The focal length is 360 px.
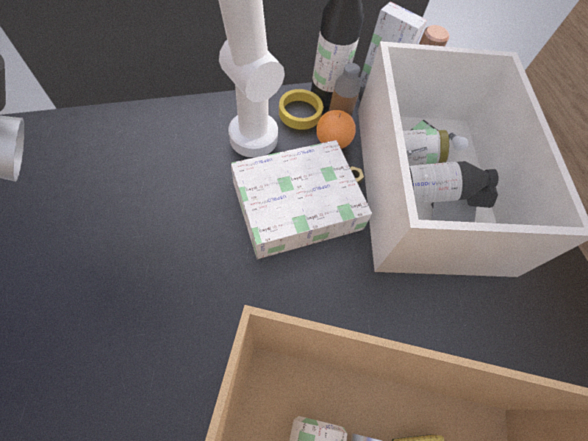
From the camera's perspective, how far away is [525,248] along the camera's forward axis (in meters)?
0.524

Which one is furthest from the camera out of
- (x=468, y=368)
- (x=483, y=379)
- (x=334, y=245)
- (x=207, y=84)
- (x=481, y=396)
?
(x=207, y=84)

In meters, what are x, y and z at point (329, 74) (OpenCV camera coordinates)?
(0.072, -0.297, 0.723)

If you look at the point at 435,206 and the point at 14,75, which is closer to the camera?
the point at 435,206

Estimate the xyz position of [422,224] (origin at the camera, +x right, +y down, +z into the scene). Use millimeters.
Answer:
(170, 5, 472)

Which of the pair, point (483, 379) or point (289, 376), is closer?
point (483, 379)

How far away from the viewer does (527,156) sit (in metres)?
0.607

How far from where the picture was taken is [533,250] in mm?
530

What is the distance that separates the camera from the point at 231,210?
2.139ft

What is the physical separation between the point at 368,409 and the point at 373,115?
500 mm

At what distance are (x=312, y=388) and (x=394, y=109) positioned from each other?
17.54 inches

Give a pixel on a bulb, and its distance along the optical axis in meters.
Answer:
(458, 142), 0.709 meters

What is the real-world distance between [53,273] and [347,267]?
0.482 m

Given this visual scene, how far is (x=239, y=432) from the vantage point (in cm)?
48.8

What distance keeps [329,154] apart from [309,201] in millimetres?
108

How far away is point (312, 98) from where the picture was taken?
777 millimetres

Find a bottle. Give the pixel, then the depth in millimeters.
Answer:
(450, 181), 570 millimeters

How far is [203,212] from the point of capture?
2.120 feet

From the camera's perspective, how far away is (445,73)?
69.4 centimetres
